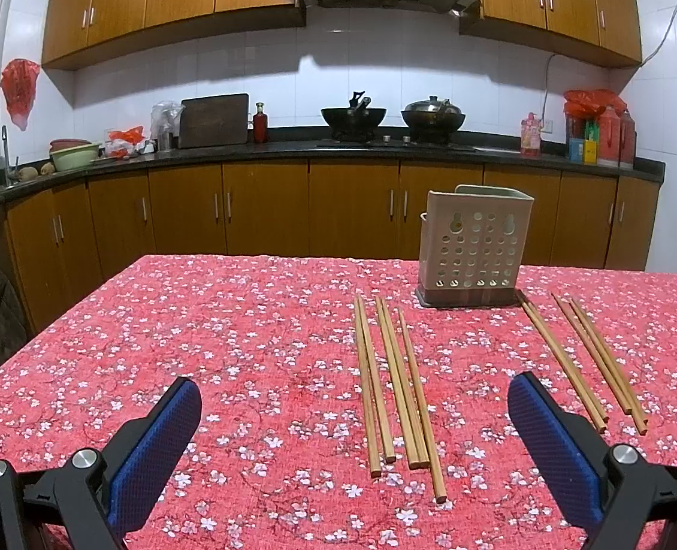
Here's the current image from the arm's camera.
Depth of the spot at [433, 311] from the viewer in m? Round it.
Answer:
0.4
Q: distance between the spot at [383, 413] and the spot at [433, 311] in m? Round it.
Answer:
0.2
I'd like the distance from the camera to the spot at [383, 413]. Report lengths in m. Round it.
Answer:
0.3
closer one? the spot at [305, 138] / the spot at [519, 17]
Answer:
spot at [519, 17]
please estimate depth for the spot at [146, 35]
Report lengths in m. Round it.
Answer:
1.5
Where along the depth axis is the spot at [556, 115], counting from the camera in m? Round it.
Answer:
1.9
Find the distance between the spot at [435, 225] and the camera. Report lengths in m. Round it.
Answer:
0.4
